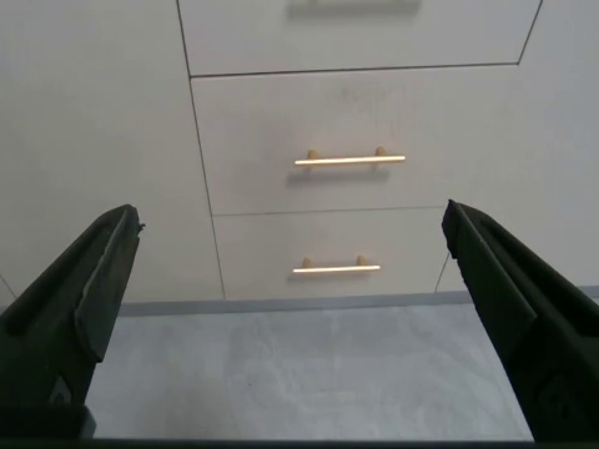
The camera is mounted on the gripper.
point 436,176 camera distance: 62.9cm
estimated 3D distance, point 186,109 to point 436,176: 37.5cm
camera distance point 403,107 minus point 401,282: -27.5cm
